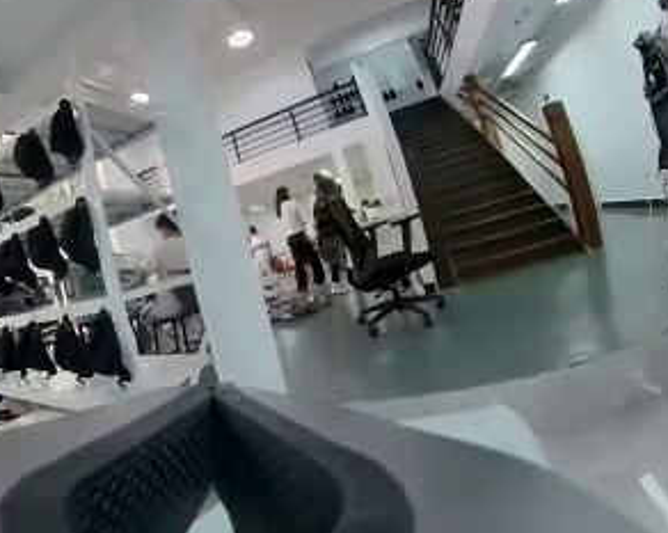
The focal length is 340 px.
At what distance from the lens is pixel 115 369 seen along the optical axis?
102.5 centimetres

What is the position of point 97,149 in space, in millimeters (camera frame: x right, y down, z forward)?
(-903, -454, 1086)

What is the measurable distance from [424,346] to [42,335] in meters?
2.030

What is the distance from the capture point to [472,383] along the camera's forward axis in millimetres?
1583

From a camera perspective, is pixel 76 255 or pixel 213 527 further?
pixel 76 255

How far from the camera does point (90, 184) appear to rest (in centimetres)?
100.5

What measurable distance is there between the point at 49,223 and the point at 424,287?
9.869 ft

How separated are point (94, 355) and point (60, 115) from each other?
92.7cm

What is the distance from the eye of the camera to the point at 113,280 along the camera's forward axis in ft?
3.440

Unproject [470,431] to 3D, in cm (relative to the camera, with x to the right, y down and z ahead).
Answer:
(26.5, 30.4, 65.7)

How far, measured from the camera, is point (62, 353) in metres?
1.042

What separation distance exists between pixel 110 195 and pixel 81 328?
568 millimetres

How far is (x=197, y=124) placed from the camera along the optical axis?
1461 mm

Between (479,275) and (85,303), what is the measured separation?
323.7 cm

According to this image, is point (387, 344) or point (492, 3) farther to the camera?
point (492, 3)

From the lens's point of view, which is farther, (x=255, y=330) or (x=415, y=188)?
(x=415, y=188)

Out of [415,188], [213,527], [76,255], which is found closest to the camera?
[213,527]

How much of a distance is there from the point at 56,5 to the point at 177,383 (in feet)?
7.853

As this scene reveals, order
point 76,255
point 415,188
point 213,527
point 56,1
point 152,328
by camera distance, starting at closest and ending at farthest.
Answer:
point 213,527 → point 76,255 → point 56,1 → point 152,328 → point 415,188

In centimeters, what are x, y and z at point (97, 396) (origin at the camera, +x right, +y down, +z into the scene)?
(-94.3, 59.2, 120.4)

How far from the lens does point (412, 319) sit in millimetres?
2716

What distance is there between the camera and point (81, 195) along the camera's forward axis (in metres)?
1.015

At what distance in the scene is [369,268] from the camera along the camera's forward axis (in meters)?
2.462
